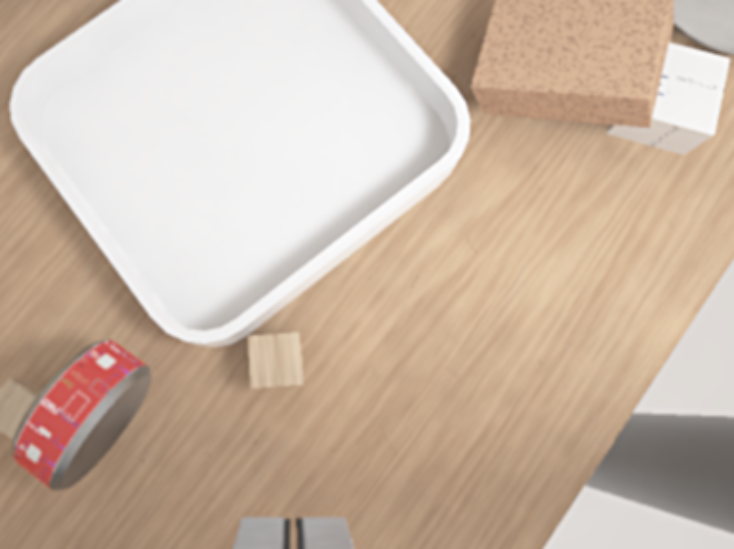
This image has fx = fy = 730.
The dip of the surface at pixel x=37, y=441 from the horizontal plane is 26°.
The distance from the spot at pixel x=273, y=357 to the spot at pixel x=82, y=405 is 4 inches.
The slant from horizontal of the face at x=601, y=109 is 90°.
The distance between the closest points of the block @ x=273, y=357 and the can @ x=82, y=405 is 2 inches.
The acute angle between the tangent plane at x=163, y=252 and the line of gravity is 90°.
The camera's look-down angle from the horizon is 80°.
